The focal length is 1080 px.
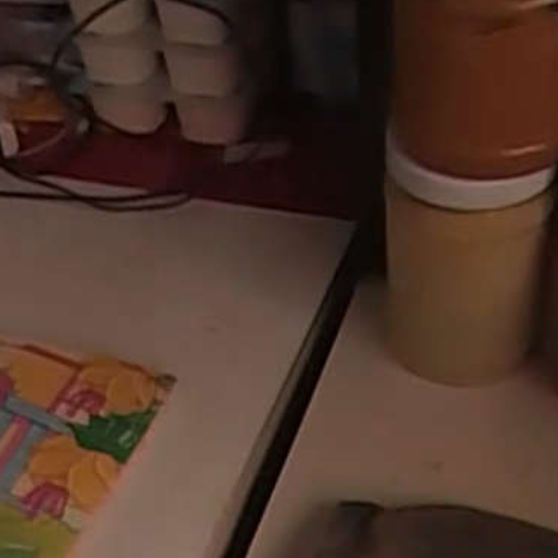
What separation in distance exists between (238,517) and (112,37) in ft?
1.371

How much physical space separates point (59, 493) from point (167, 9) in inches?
14.71

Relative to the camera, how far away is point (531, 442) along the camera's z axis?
579 millimetres

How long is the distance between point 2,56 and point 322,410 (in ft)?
1.599

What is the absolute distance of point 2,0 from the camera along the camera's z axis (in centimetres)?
90.5

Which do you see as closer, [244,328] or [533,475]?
[533,475]

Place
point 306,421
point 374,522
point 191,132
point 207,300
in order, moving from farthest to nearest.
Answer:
point 191,132 > point 207,300 > point 306,421 > point 374,522

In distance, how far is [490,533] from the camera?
535 mm

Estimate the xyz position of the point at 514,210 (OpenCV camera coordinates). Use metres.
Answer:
(0.116, -0.033, 0.529)

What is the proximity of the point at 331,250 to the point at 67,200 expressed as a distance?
19.8cm

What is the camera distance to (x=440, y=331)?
61.4 cm

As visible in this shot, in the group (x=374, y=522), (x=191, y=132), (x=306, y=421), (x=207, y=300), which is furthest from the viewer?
(x=191, y=132)

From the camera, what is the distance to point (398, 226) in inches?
22.57

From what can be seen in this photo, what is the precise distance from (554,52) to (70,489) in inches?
12.76

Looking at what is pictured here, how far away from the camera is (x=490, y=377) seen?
617 mm

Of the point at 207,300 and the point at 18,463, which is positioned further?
the point at 207,300

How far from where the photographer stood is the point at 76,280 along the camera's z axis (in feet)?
2.338

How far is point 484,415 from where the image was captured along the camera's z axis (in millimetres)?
595

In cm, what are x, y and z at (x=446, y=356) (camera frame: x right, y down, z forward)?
(9.7, 4.5, 62.2)

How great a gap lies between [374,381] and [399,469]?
0.065 meters

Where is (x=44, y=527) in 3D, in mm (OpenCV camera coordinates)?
(-118, 125, 543)

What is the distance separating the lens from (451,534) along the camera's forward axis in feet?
1.753

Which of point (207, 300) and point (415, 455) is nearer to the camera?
point (415, 455)
